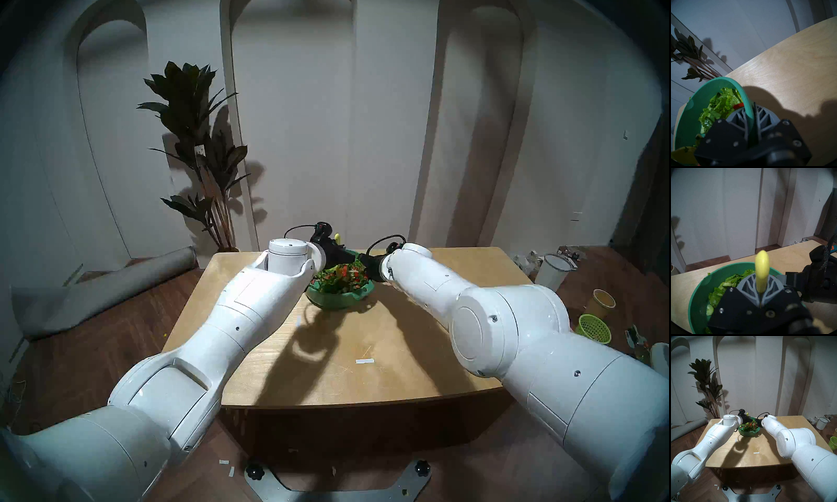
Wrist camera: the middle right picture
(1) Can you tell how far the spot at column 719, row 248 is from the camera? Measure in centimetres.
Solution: Depth: 149.9 cm.
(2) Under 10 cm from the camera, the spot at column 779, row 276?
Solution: No
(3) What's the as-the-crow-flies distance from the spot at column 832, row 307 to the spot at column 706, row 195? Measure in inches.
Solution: I get 61.3 in.
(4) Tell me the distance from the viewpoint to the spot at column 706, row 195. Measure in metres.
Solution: 1.005 m.
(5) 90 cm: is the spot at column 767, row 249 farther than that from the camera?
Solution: Yes
